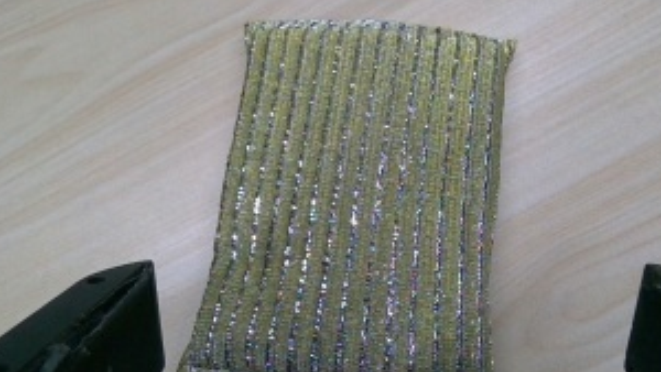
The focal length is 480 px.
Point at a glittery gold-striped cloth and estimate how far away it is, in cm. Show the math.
Pixel: (342, 324)
Edges: (222, 200), (492, 227)
Apparent size = √((492 - 222)² + (227 - 200)²) = 271 px
Physical size ≈ 8.9 cm
Depth = focal length · physical size / apparent size = 480 · 8.9 / 271 = 15.8 cm
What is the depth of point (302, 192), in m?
0.16
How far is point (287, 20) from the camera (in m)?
0.18
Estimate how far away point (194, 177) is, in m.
0.17
